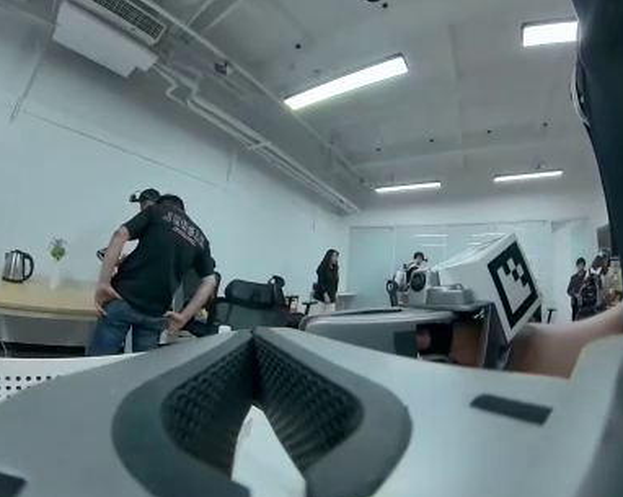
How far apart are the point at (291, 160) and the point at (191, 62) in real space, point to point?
2.0 meters
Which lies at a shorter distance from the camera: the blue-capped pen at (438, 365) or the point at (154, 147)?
Can't see any blue-capped pen
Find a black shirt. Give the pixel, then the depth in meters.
(159, 272), 1.1 meters
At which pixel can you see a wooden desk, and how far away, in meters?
(43, 299), 0.9 meters
